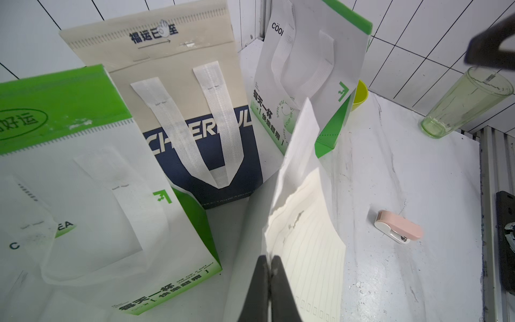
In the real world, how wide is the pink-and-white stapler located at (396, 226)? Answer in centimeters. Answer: 4.3
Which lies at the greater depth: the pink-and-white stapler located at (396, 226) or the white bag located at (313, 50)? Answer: pink-and-white stapler
